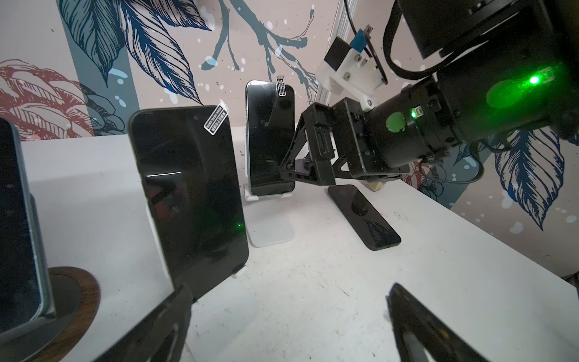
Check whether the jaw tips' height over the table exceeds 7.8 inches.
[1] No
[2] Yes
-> 1
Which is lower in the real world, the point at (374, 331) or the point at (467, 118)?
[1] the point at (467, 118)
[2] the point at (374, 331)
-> 2
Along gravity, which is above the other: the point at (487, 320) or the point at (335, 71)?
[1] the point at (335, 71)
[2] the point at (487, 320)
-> 1
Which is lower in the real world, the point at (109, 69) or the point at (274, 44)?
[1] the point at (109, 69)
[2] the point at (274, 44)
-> 1
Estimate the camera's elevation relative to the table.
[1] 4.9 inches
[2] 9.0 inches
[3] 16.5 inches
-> 2
